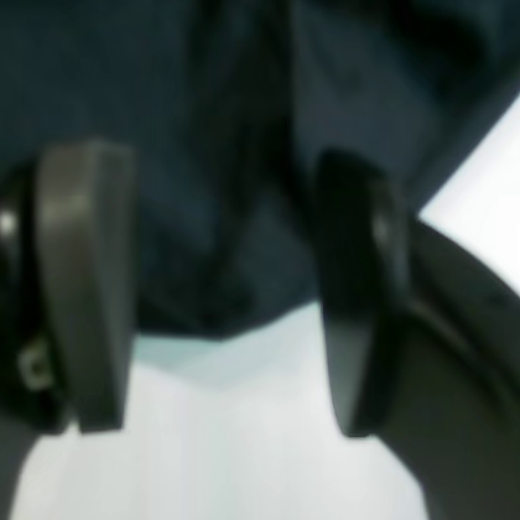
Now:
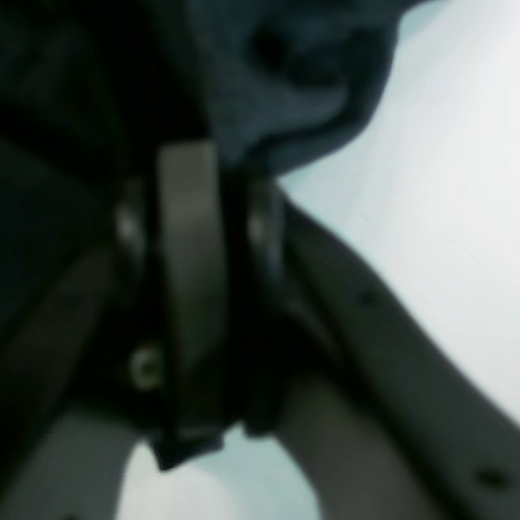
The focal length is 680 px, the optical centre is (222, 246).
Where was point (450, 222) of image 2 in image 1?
out of view
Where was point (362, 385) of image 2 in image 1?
on the gripper
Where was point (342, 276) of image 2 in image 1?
on the gripper
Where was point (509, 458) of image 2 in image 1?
on the gripper
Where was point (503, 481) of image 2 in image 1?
on the gripper
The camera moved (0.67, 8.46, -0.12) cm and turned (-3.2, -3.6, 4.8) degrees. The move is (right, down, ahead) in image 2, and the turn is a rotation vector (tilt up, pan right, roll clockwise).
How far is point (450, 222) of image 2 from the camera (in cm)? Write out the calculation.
Match in image 1: out of view, so can't triangulate
Estimated depth ≈ 16.5 cm
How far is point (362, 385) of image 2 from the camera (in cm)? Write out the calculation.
Match in image 1: it moves with the camera, so can't triangulate
Estimated depth ≈ 6.9 cm
